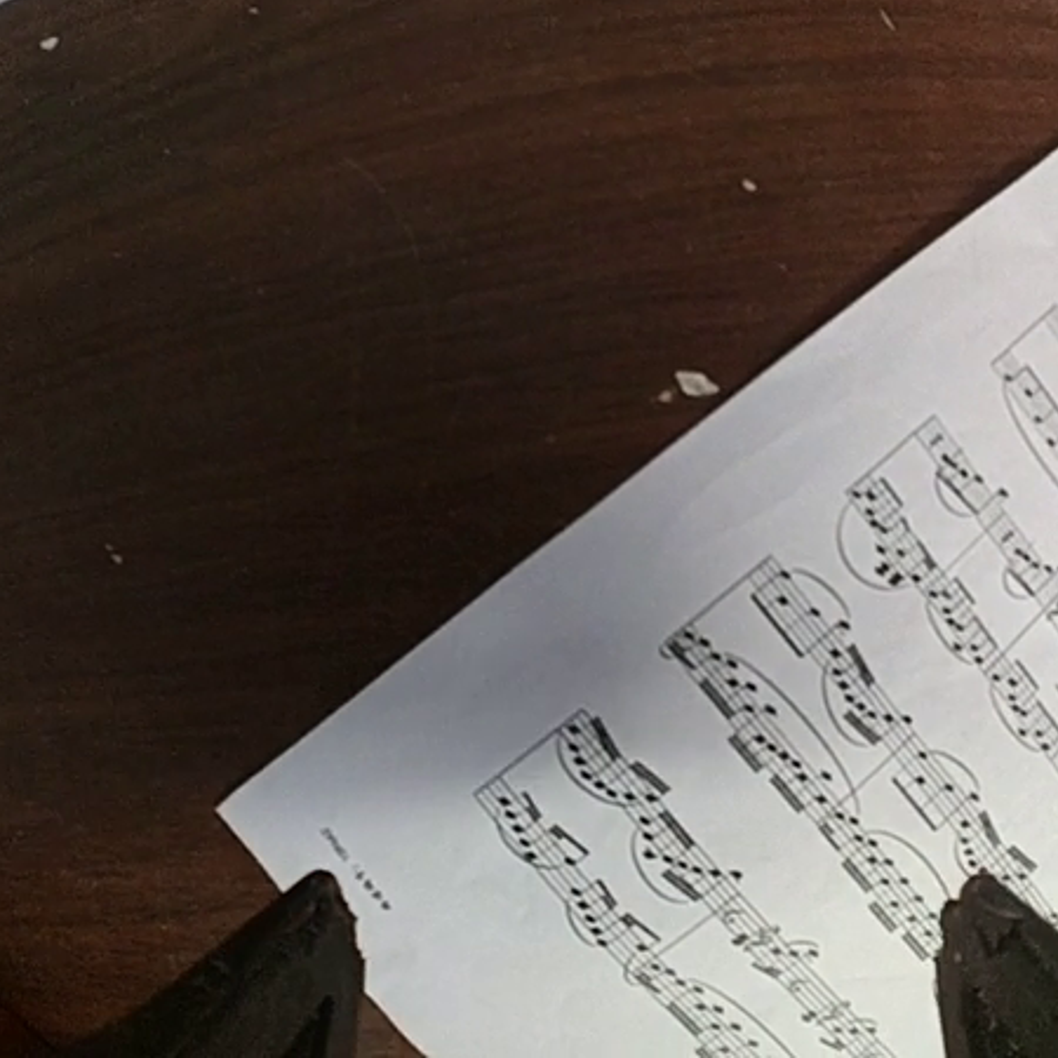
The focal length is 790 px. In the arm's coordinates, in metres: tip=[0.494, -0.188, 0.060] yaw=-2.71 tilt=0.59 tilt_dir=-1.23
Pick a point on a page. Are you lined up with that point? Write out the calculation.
Page: pixel (1000, 593)
Going straight down, the gripper lands at: (633, 840)
Gap right in the picture: about 0.075 m
Gap up in the picture: about 0.047 m
Picture right, in the arm's axes = (cos(yaw), sin(yaw)) = (cos(-2.71), sin(-2.71)) = (-0.908, -0.418)
Picture up, in the arm's axes = (-sin(yaw), cos(yaw)) = (0.418, -0.908)
Move = gap right * picture right + gap up * picture up = 0.075 * (-0.908, -0.418) + 0.047 * (0.418, -0.908) = (-0.048, -0.074) m
Target = tip + move = (0.494, -0.188) + (-0.048, -0.074) = (0.446, -0.262) m
Distance to move = sqrt((-0.048)^2 + (-0.074)^2) = 0.088 m
Lined up (within 0.02 m)? 0.088 >= 0.02, so no
